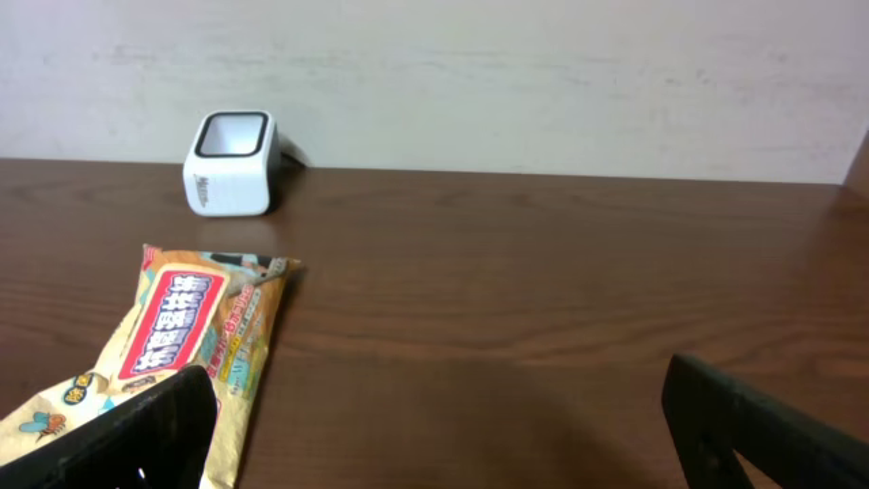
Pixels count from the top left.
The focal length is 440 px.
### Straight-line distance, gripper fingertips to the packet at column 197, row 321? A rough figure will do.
0.23 m.

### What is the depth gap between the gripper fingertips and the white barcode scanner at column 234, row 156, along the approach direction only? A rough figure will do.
0.39 m.

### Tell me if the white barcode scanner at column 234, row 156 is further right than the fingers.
No.

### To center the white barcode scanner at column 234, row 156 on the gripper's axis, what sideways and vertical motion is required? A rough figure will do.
Left by 0.21 m, then down by 0.04 m.

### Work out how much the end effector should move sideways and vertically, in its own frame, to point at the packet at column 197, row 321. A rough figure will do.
Left by 0.15 m, then down by 0.09 m.

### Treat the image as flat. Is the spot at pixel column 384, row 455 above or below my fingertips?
Below.

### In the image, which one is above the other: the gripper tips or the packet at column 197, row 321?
The packet at column 197, row 321.

